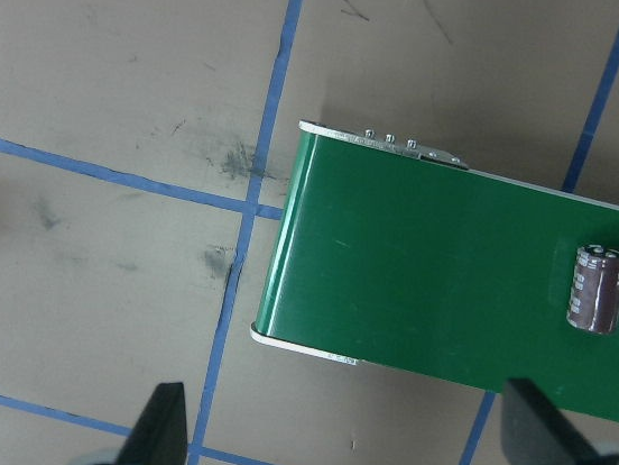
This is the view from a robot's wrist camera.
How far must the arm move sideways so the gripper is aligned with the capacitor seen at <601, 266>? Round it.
Right by 7 in.

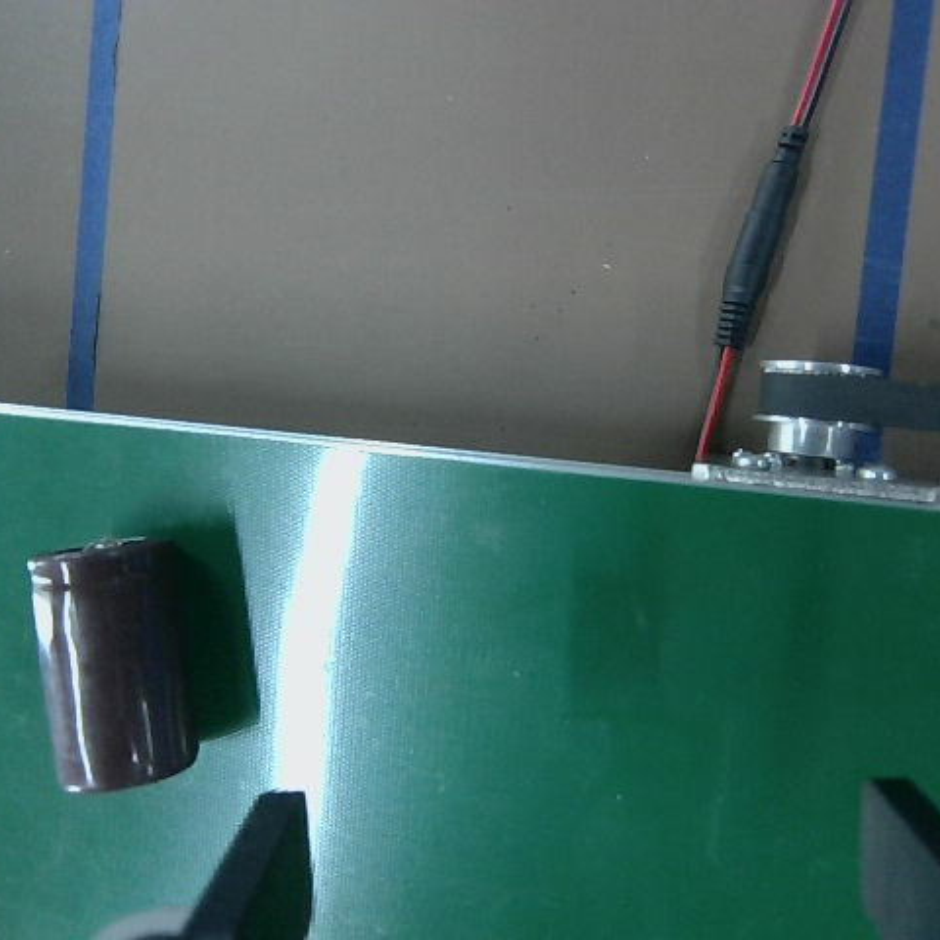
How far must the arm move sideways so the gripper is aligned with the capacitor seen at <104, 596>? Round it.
Left by 4 in.

